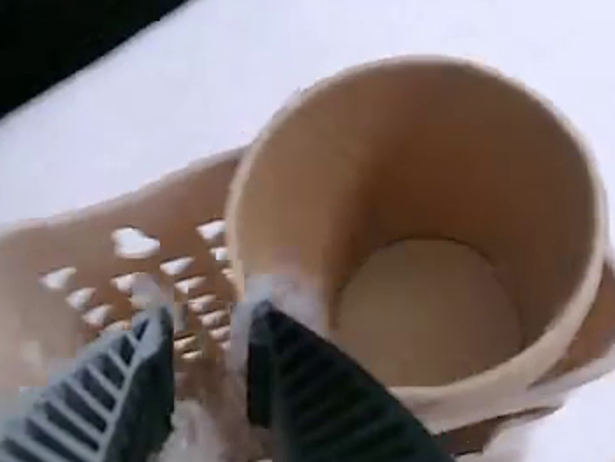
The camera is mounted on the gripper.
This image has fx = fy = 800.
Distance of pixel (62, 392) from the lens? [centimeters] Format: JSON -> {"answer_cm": 11.1}
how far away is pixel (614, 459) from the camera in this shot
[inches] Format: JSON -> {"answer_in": 11.6}
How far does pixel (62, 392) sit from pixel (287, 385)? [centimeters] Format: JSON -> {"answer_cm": 3.3}
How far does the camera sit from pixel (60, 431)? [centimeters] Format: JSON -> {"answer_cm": 10.3}
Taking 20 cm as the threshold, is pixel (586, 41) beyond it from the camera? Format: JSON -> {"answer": true}
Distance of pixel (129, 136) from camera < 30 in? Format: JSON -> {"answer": true}
